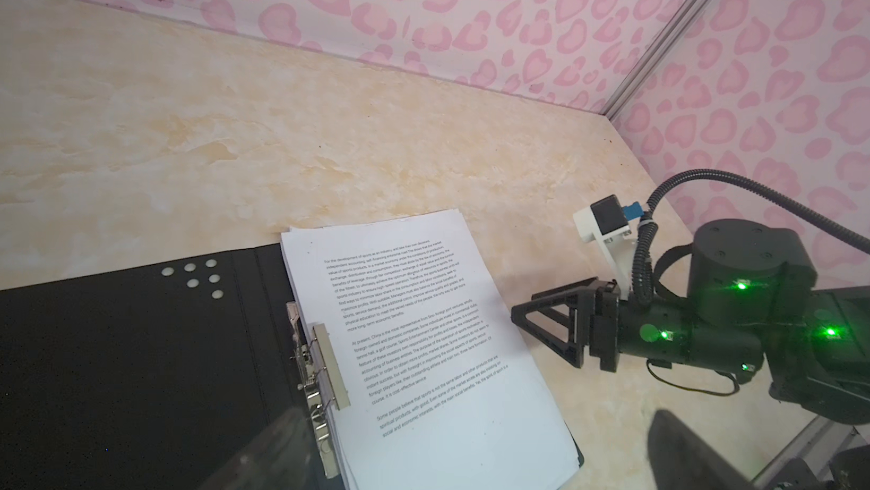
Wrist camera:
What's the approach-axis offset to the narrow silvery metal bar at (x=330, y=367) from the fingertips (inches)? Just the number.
5.9
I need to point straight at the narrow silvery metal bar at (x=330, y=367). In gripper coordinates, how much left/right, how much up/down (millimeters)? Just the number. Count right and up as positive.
-114, -136
